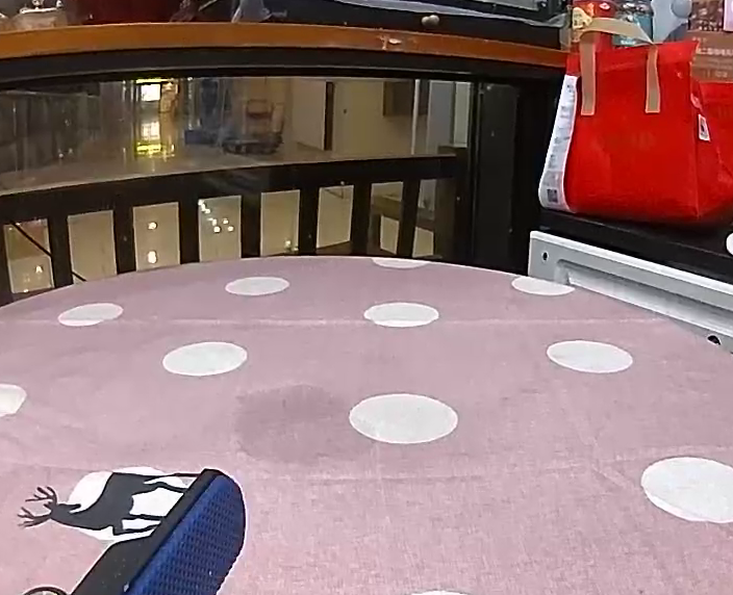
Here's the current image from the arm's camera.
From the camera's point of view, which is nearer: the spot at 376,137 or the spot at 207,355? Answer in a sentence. In this photo, of the spot at 376,137 and the spot at 207,355, the one closer to the camera is the spot at 207,355.
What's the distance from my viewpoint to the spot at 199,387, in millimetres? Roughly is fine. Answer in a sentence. The estimated depth of the spot at 199,387 from the camera is 465 mm.
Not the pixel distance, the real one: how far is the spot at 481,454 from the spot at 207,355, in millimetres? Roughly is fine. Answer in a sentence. A straight line from the spot at 481,454 to the spot at 207,355 would be 256 mm long.
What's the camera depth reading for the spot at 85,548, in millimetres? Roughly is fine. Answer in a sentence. Relative to the camera, the spot at 85,548 sits at a depth of 284 mm.
